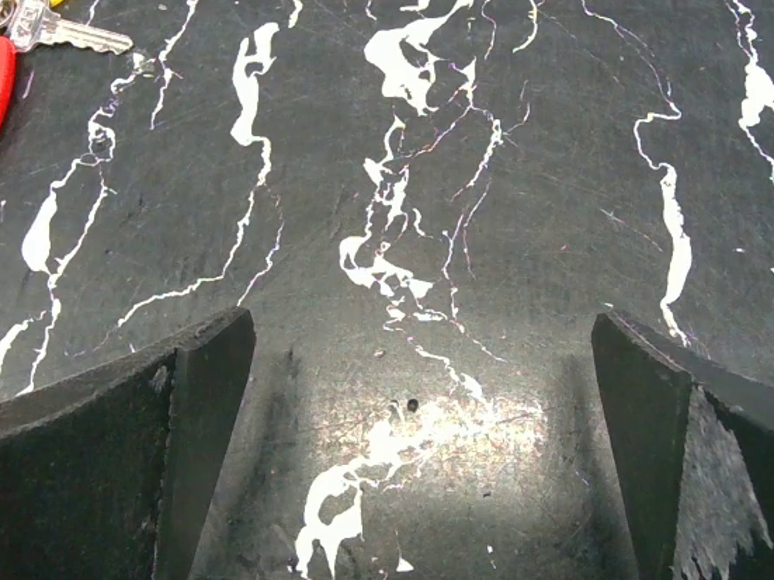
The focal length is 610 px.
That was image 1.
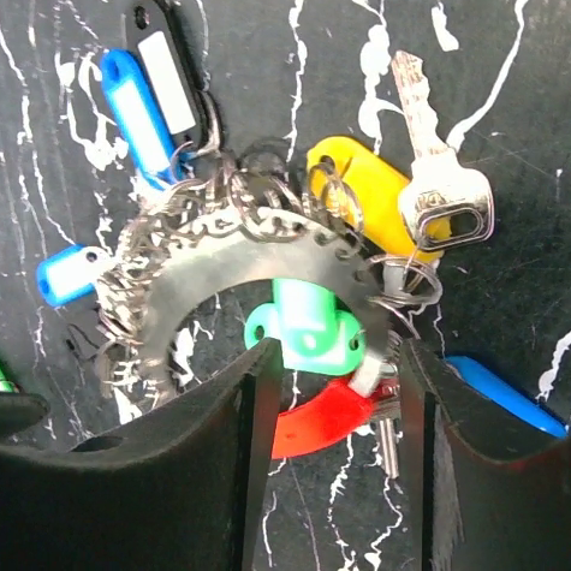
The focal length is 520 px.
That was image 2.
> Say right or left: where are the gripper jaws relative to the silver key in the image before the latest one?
right
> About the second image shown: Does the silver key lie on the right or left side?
right
